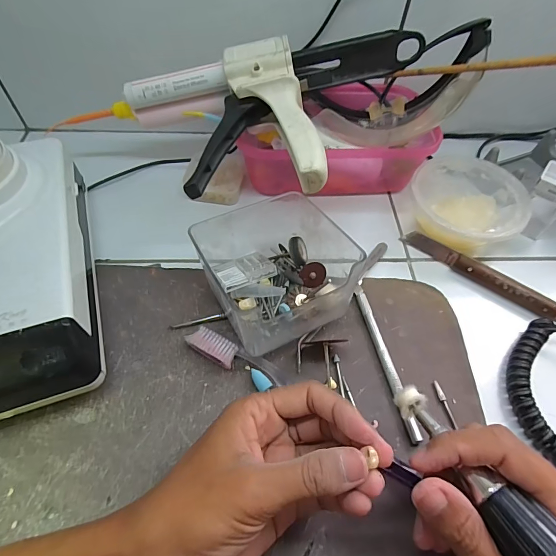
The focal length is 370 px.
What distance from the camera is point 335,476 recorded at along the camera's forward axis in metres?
0.17

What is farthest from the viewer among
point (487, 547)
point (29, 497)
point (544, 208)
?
point (544, 208)

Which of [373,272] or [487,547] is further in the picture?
[373,272]

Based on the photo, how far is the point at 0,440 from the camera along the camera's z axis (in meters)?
0.24

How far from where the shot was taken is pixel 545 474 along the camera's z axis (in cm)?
16.4

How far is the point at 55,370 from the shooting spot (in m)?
0.21

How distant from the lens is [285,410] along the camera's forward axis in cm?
21.0

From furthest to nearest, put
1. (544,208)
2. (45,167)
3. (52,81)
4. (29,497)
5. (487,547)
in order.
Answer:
(52,81)
(544,208)
(45,167)
(29,497)
(487,547)

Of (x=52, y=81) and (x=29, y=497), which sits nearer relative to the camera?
(x=29, y=497)

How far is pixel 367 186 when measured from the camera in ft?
1.23

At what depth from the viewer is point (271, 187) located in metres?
0.38

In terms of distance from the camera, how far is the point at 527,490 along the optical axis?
0.545ft

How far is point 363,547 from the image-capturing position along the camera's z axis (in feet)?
0.70

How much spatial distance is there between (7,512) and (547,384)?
38.7 cm

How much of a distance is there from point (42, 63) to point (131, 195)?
35.2cm

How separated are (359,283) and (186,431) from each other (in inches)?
7.01

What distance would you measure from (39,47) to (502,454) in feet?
2.37

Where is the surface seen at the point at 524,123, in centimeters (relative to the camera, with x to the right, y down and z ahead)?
(34.2, -21.4, 50.1)

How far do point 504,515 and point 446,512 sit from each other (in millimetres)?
24

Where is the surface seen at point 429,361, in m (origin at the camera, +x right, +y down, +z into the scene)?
(0.115, 0.063, 0.277)

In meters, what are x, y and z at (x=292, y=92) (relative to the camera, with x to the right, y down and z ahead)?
(0.012, -0.149, 0.292)

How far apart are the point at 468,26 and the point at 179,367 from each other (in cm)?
37.4
